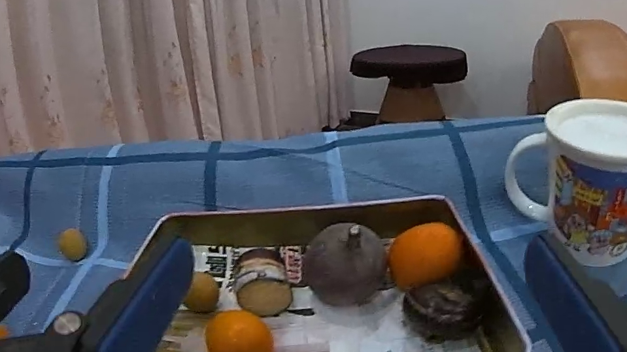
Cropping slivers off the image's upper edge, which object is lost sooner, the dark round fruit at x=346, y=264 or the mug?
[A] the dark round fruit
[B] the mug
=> B
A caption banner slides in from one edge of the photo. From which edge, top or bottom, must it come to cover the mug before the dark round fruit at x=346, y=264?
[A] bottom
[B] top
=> B
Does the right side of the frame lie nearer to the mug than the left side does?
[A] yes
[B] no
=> A
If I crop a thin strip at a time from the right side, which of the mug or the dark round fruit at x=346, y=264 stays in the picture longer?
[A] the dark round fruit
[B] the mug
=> A
